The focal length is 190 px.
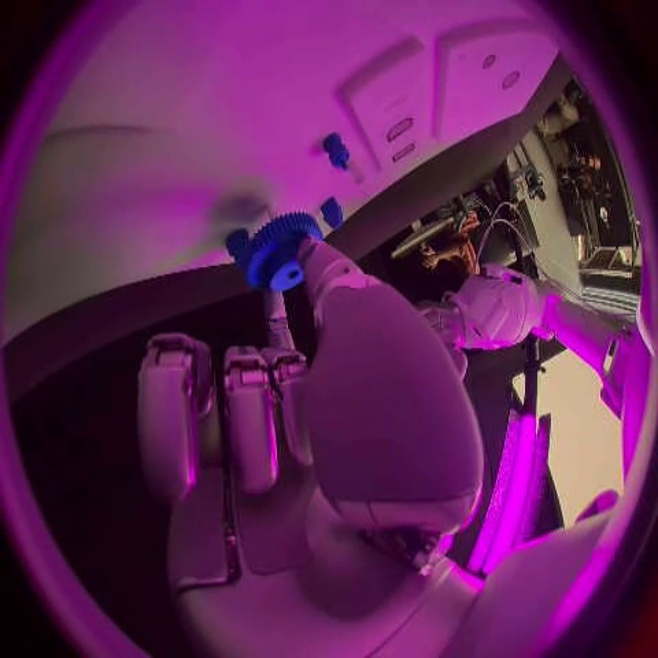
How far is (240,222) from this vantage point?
0.133 m

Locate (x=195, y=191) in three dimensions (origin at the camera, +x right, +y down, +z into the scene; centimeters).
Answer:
(-7.3, -6.3, 7.9)

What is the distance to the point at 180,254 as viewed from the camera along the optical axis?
0.376 feet

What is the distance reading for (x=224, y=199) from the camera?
100 millimetres

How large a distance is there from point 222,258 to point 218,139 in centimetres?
11.5

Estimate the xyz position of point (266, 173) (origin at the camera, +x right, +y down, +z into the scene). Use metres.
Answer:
(-0.038, -0.082, 0.102)

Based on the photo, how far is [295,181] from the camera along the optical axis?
12.7cm

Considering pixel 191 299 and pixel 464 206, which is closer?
pixel 191 299

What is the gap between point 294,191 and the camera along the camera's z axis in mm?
136

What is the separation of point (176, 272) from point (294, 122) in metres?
0.142

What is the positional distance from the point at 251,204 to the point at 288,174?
0.033 metres

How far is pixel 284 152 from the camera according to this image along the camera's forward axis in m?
0.094

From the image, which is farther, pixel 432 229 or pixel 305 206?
pixel 432 229

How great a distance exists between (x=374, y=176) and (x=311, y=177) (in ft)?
0.275

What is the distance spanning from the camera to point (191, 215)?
0.303 feet

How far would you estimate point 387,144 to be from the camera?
0.116 metres

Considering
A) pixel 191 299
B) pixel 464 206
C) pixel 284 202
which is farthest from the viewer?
pixel 464 206

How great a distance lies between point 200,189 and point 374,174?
0.554ft

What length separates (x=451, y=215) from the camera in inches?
44.57

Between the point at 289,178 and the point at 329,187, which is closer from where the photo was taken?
the point at 289,178

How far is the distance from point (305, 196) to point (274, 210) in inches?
1.16

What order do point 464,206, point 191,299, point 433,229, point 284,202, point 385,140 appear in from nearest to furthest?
1. point 385,140
2. point 284,202
3. point 191,299
4. point 464,206
5. point 433,229

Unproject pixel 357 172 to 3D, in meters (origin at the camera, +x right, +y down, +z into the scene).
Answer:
(0.031, -0.120, 0.151)
